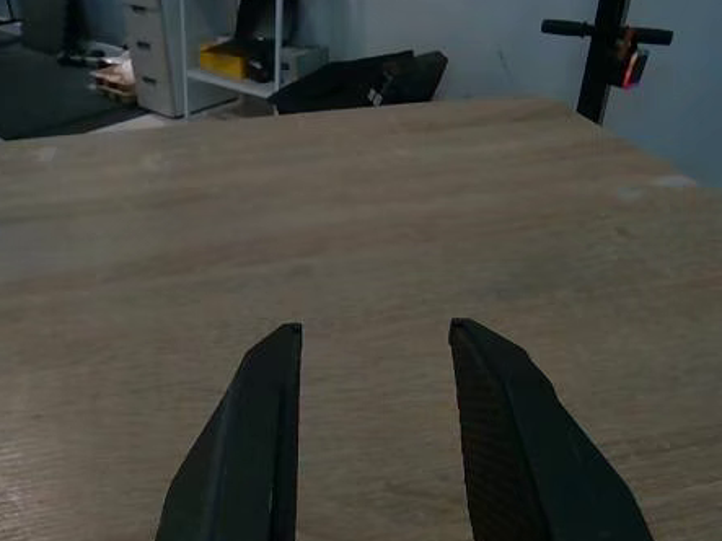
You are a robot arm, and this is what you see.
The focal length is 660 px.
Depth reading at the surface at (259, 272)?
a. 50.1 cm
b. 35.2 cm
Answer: b. 35.2 cm
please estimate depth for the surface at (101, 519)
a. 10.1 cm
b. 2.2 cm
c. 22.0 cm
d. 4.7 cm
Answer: c. 22.0 cm
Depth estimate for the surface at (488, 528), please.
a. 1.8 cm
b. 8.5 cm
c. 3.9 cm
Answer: b. 8.5 cm
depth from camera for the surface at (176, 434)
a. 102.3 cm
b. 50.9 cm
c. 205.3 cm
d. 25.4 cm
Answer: d. 25.4 cm
